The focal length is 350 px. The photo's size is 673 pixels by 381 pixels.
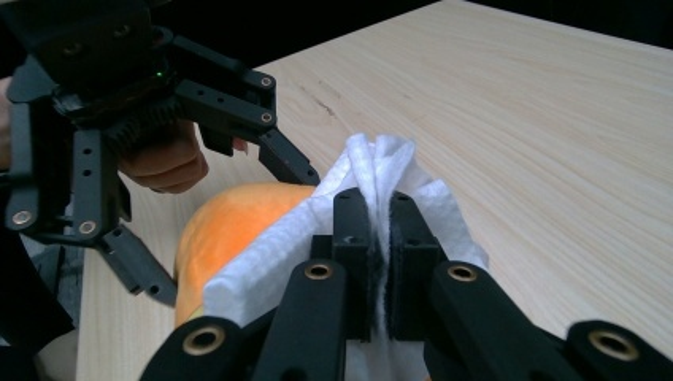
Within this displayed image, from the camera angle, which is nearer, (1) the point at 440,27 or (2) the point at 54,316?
(2) the point at 54,316

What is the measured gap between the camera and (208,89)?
16.7cm

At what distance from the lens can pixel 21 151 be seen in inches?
5.28

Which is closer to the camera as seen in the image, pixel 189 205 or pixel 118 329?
pixel 118 329

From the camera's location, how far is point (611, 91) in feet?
1.08

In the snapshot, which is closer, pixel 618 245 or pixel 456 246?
pixel 456 246

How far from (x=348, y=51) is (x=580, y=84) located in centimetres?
29.2

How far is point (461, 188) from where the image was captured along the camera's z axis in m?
0.27

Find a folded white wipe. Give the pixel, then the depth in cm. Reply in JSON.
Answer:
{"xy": [373, 162], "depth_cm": 10.5}

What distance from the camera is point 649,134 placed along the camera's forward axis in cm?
27.8

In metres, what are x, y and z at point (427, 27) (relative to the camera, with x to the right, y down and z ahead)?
(0.138, -0.245, 0.517)

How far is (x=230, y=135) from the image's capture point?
178 millimetres

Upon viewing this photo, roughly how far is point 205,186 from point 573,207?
0.996 feet

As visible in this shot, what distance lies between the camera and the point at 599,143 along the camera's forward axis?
28.0 centimetres

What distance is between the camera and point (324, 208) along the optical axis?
0.10 m

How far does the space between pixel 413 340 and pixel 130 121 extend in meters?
0.16

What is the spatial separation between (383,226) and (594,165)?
0.26m

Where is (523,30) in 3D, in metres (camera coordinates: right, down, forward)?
(0.248, -0.212, 0.455)
